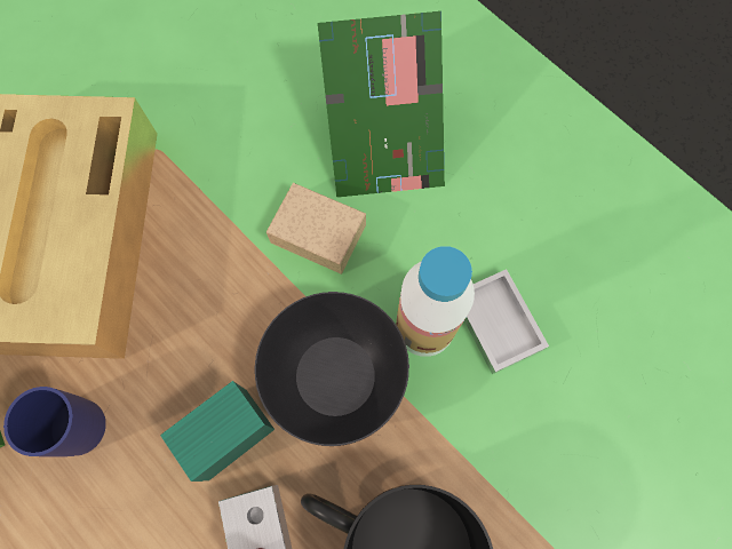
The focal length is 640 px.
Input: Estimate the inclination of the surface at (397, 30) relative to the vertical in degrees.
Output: 43
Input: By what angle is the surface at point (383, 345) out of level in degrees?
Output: 51
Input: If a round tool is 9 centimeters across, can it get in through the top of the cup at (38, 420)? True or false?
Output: false
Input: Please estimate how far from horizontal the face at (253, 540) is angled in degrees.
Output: 0
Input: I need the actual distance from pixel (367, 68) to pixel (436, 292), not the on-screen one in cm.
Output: 22
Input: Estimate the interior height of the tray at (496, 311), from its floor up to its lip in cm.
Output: 1
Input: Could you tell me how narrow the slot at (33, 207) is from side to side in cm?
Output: 3
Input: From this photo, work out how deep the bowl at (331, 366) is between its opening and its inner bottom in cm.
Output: 5
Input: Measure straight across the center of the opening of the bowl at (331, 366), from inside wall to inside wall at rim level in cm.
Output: 11
